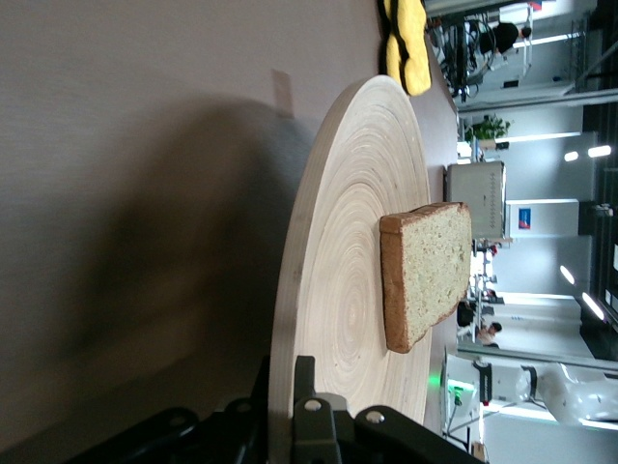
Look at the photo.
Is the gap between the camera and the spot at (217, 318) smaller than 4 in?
No
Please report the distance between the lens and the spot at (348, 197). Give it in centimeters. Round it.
22 cm
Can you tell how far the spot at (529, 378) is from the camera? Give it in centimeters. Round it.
115 cm
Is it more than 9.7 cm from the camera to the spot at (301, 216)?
Yes
